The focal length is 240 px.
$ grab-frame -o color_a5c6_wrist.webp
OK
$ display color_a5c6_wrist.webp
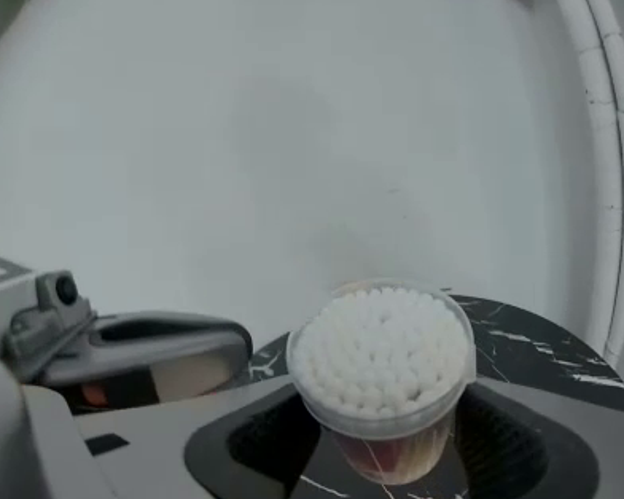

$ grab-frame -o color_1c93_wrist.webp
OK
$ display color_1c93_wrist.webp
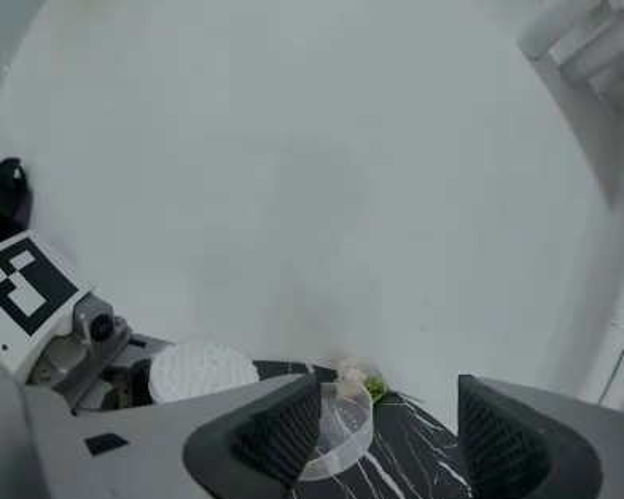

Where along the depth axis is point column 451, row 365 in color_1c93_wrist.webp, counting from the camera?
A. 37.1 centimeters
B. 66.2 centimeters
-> B
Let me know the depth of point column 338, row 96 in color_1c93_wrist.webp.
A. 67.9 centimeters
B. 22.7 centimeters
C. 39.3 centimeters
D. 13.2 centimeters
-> A
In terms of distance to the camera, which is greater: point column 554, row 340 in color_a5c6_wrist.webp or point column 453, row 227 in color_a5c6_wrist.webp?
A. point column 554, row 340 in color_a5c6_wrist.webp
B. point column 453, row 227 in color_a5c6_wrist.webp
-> B
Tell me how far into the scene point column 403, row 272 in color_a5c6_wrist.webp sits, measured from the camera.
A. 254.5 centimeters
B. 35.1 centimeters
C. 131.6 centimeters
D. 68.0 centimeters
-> D
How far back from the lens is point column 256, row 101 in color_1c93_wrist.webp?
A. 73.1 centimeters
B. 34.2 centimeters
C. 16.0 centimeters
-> A
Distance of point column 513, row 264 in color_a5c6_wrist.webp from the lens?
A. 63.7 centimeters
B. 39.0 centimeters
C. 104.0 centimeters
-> A
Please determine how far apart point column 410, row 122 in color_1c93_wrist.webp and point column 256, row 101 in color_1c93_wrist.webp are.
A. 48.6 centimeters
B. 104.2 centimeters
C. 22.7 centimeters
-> A
